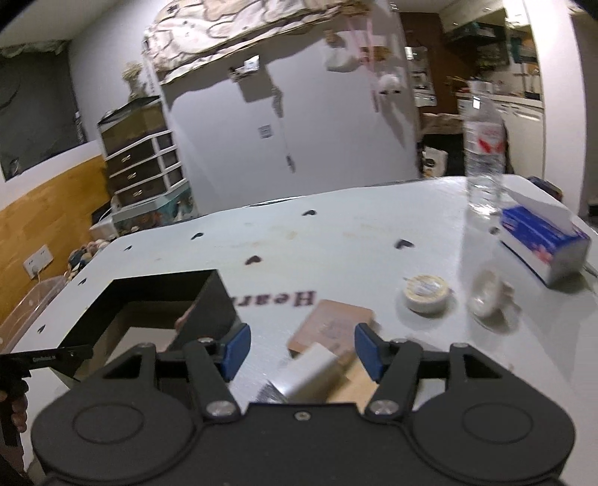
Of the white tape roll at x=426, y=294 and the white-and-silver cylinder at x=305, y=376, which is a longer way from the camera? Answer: The white tape roll
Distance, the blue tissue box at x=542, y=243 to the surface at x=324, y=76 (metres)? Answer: About 1.09 m
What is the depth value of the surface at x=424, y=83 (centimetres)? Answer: About 268 cm
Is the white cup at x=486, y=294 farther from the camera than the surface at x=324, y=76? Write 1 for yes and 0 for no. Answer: 0
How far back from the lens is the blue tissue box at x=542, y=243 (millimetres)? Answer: About 233 mm
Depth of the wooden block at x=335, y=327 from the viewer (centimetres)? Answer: About 26 cm
